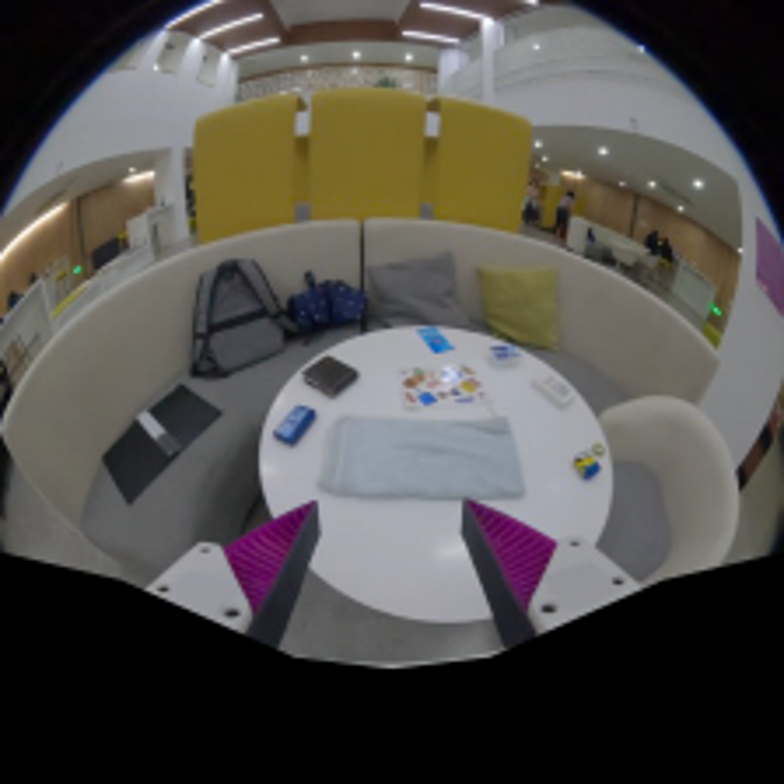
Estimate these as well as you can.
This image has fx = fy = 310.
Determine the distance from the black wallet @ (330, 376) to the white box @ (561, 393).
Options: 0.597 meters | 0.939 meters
0.597 meters
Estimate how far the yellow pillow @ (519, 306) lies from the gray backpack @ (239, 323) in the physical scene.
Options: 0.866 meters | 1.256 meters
1.256 meters
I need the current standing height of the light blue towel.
0.020 meters
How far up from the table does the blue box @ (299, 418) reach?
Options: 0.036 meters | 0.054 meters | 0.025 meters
0.025 meters
